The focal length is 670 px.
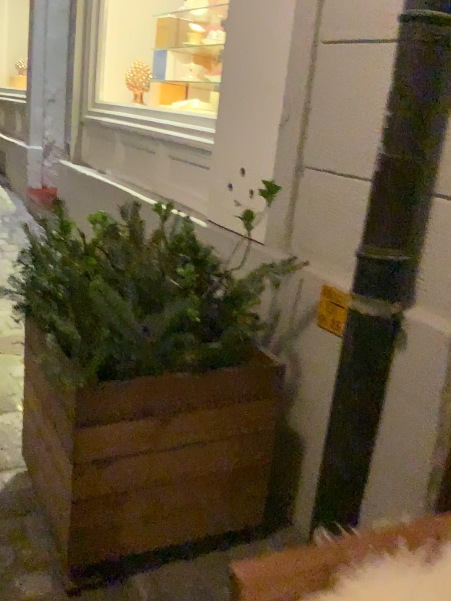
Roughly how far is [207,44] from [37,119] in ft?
5.39

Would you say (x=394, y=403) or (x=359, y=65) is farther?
(x=359, y=65)

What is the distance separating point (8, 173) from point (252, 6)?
11.0 feet

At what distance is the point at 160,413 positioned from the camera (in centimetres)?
153

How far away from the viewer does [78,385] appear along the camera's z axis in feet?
4.57

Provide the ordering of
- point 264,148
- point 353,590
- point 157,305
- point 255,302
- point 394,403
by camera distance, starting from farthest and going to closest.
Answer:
1. point 264,148
2. point 255,302
3. point 157,305
4. point 394,403
5. point 353,590

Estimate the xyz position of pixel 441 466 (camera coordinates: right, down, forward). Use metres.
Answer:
(0.43, 0.33, 1.33)

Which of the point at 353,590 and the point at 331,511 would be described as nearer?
the point at 353,590

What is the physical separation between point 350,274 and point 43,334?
0.75m

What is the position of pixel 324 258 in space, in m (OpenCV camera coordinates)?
(0.26, -0.11, 1.77)

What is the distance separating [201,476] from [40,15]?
146 inches

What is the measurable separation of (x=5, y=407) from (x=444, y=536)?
6.05ft

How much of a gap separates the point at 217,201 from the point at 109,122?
1.20 m

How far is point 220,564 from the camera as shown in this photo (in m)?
1.70

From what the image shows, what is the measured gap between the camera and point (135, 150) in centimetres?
308

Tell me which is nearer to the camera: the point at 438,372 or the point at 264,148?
the point at 438,372

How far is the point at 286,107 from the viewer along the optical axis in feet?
6.21

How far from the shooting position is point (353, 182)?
66.4 inches

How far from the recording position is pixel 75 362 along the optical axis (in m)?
1.42

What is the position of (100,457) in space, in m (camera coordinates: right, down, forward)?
(-0.28, 0.35, 1.48)

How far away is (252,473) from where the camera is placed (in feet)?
5.65

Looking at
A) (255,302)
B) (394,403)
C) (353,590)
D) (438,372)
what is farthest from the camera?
(255,302)

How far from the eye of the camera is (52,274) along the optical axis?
5.04ft
